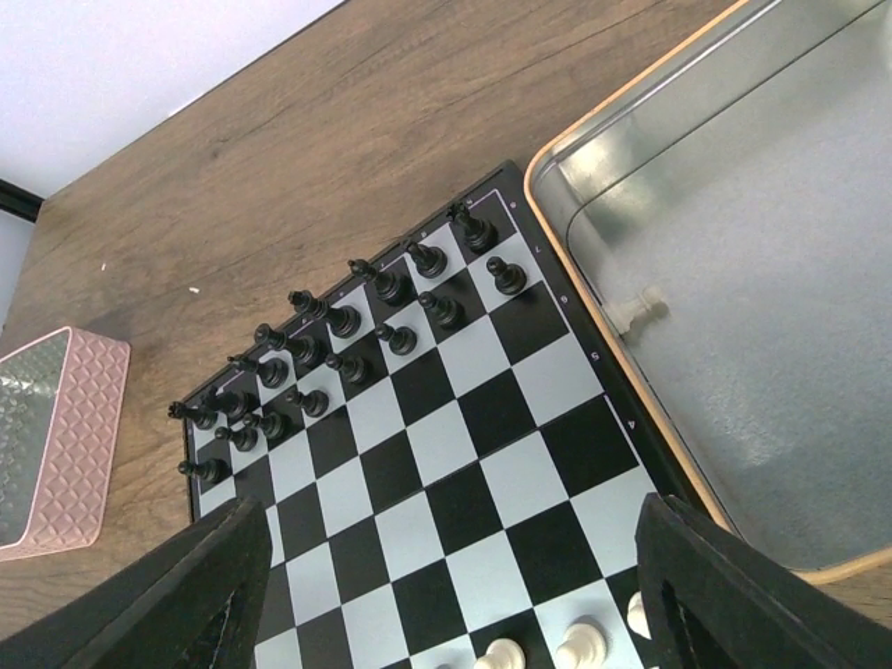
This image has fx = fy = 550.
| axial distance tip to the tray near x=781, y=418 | 4 inches. |
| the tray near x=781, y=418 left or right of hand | Right. |
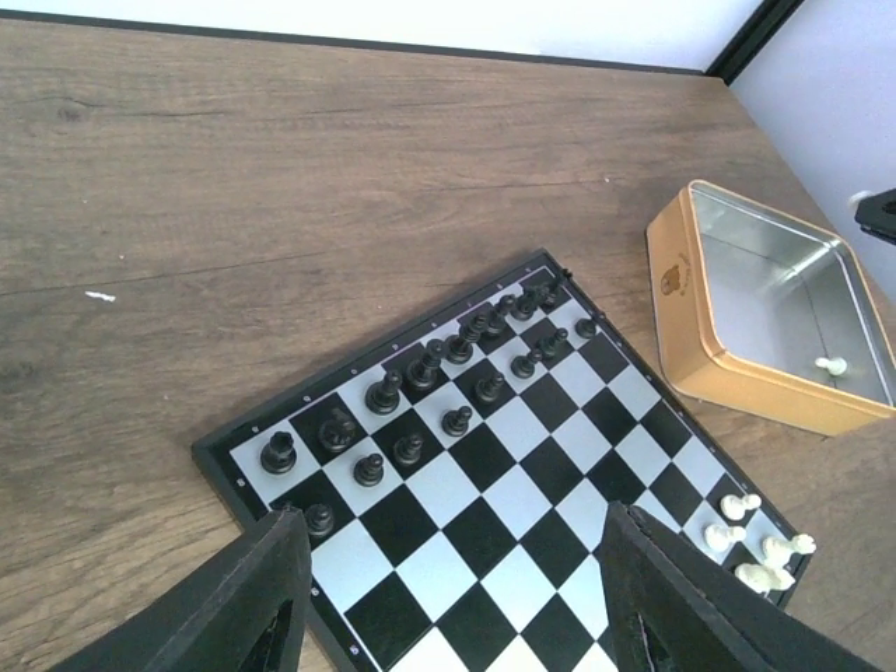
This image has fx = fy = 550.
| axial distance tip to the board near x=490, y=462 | 7 inches. |
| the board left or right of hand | Right. |
